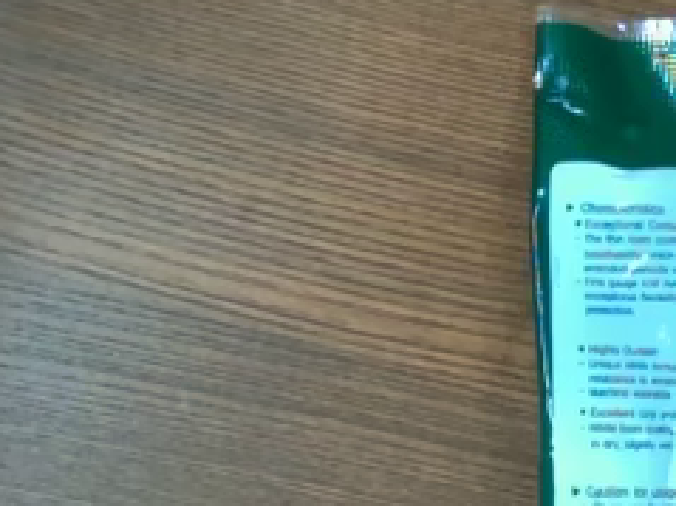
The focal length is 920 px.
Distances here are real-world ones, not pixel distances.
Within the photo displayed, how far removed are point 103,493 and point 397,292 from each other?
88 millimetres

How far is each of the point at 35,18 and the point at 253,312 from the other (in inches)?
3.83

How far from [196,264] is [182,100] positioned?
0.044 m

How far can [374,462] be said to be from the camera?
0.748ft

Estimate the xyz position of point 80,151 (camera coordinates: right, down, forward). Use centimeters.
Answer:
(-6.6, -2.6, 24.4)

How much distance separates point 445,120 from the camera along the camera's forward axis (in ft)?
0.796

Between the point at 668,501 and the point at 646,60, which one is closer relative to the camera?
the point at 668,501

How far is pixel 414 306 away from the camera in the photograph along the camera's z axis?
0.234 meters

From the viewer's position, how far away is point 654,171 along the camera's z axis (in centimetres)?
22.9

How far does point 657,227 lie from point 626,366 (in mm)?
36

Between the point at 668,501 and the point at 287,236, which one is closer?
the point at 668,501

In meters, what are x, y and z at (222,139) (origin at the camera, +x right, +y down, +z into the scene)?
(-0.030, -0.029, 0.244)

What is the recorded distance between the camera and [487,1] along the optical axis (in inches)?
9.77

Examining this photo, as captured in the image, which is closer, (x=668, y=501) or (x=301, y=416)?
(x=668, y=501)

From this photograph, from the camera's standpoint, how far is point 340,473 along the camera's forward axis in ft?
0.748

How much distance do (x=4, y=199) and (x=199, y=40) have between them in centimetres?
6.5

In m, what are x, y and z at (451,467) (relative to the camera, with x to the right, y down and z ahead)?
(0.029, 0.054, 0.227)

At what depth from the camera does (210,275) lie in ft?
0.779

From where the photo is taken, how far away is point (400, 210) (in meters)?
0.239

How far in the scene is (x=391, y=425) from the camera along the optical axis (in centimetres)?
23.0
